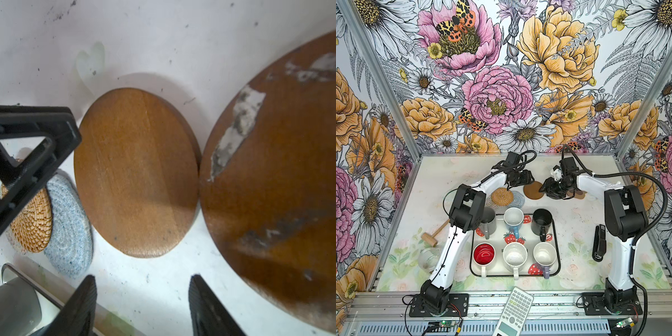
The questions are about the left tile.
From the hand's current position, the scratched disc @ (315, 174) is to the right.
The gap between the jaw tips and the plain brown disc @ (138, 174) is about 2 inches.
